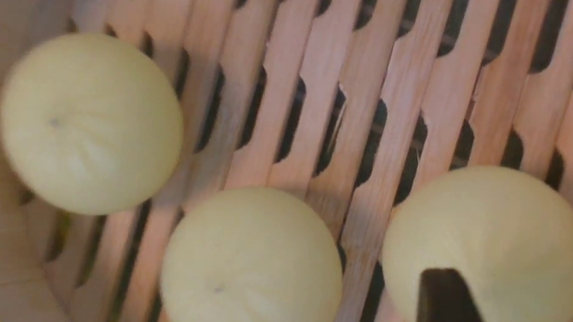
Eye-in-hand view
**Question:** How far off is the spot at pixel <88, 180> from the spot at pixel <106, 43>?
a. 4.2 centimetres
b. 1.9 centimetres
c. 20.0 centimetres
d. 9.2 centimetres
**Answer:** a

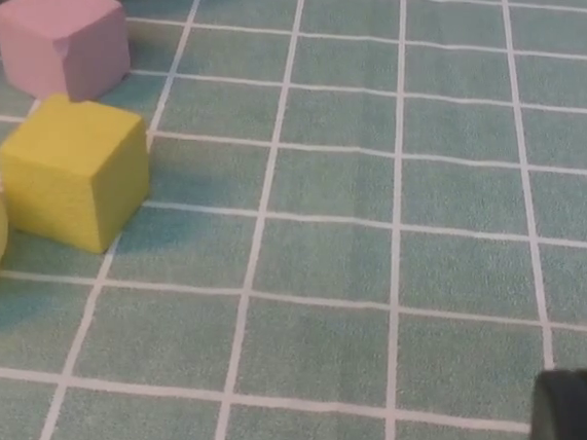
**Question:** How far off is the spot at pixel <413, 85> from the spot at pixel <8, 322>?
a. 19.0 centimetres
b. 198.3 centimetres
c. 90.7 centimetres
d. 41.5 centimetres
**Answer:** a

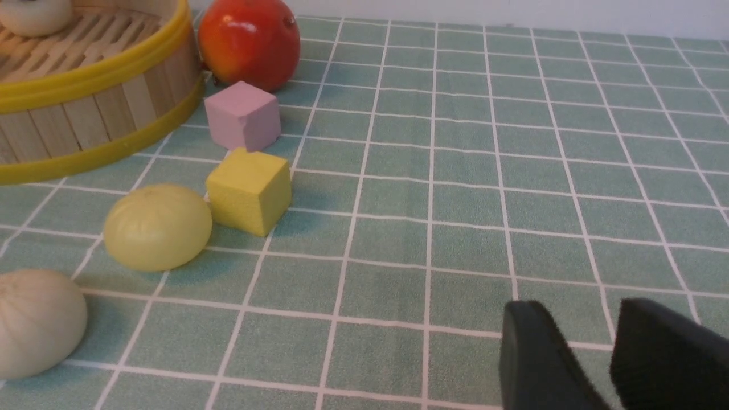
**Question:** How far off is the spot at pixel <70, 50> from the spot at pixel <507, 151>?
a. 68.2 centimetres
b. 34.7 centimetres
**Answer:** b

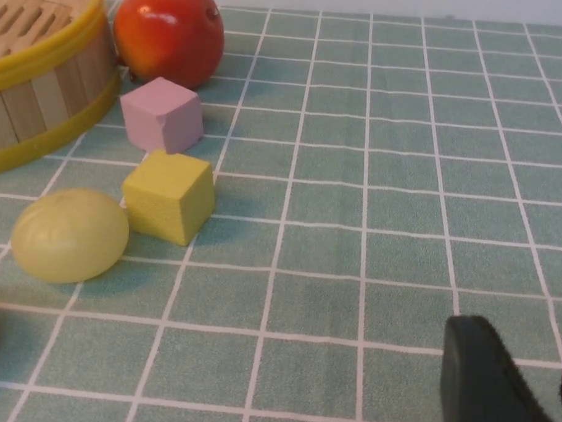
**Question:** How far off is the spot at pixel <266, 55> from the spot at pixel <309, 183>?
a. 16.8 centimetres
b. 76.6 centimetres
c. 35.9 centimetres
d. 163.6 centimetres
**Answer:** a

